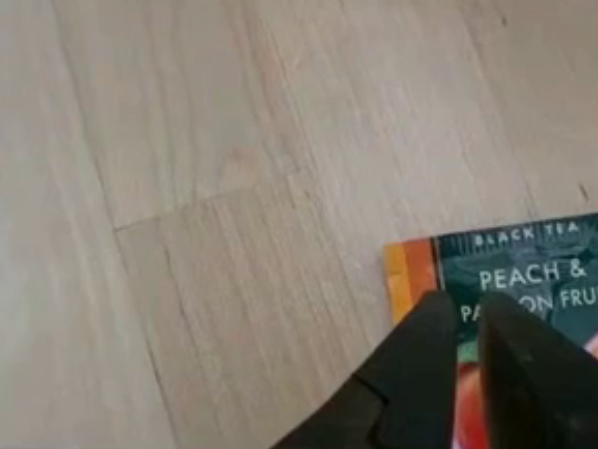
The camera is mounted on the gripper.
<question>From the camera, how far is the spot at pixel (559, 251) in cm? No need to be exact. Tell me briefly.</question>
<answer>The camera is separated from the spot at pixel (559, 251) by 15 cm.</answer>
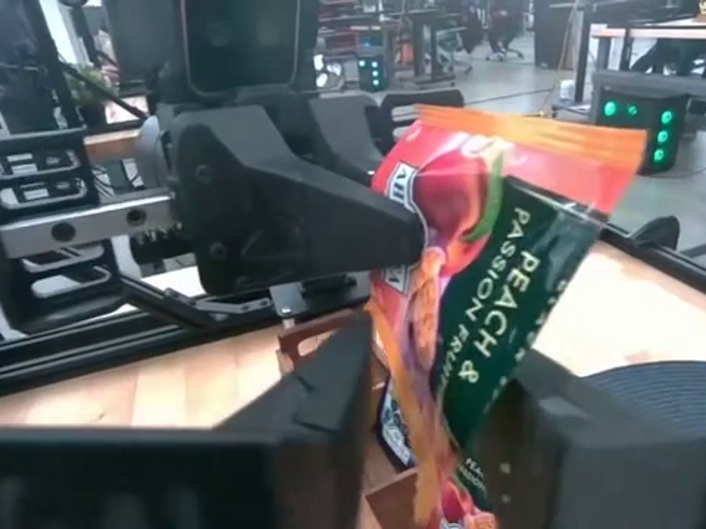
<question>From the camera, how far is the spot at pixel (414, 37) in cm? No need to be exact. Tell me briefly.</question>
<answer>The camera is separated from the spot at pixel (414, 37) by 460 cm.</answer>
